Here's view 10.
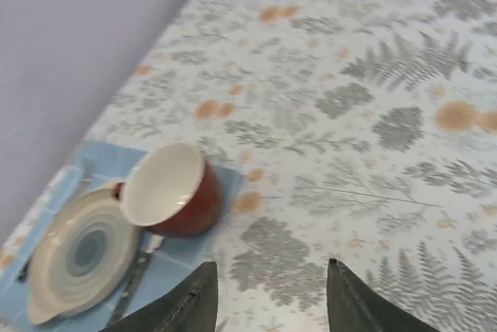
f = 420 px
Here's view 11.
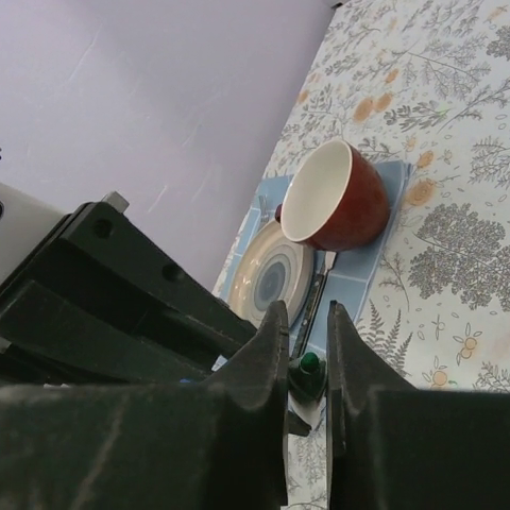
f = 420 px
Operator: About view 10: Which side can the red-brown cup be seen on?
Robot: left
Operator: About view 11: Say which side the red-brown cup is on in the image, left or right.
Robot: right
